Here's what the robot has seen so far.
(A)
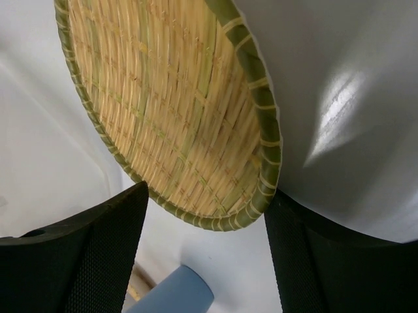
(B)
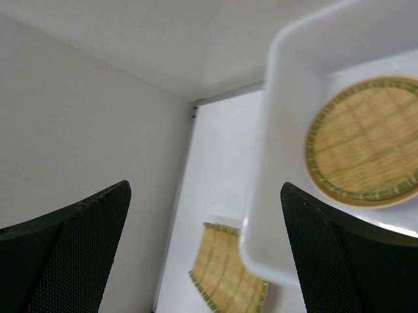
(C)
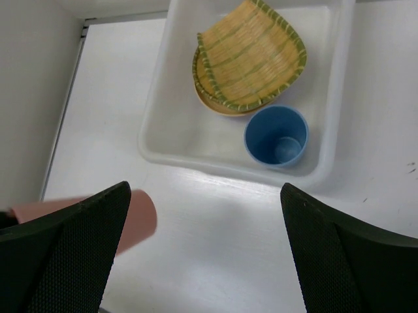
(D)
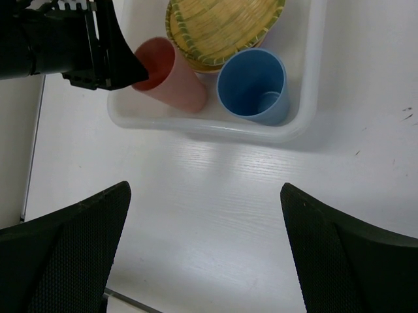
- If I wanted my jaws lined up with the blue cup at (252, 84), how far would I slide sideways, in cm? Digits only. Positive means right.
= 6.0
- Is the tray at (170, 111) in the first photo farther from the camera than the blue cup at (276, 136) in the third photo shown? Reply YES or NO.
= NO
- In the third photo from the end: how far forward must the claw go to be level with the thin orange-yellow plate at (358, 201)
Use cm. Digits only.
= 9.3
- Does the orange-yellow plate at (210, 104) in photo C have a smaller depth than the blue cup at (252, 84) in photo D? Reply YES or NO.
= NO
